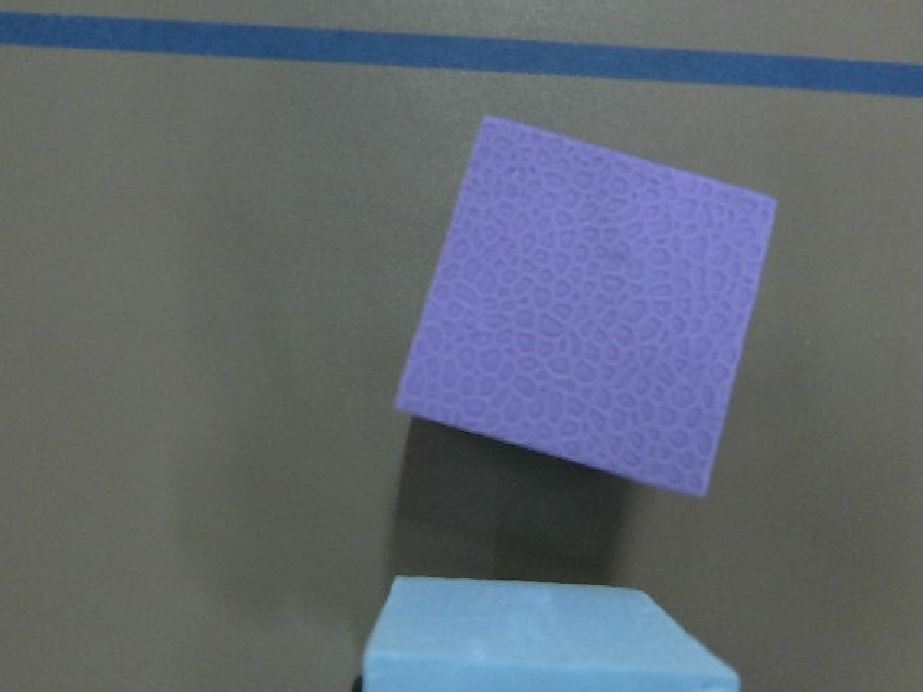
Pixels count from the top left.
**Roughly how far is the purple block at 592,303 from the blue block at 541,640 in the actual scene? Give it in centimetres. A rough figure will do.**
6

